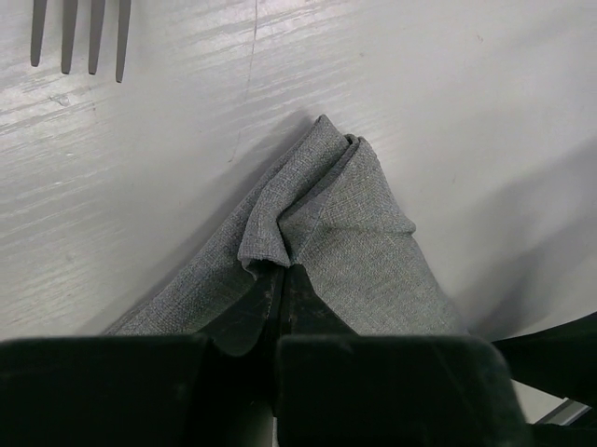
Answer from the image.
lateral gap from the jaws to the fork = 70 mm left
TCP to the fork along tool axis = 32 mm
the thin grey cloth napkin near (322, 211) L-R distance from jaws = 15 mm right
